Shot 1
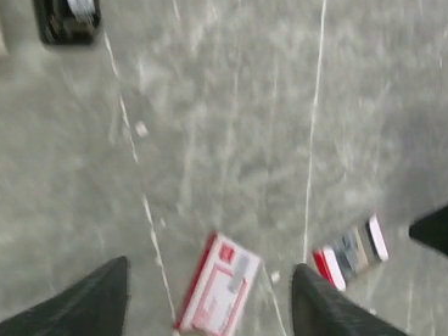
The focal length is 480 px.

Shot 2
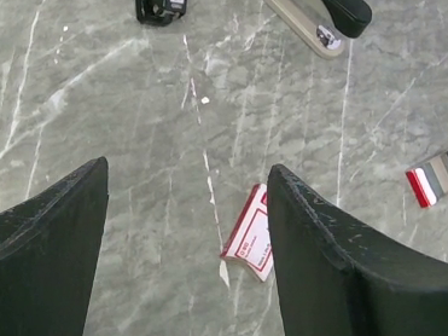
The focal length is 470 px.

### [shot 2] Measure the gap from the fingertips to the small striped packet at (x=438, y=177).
40.9 centimetres

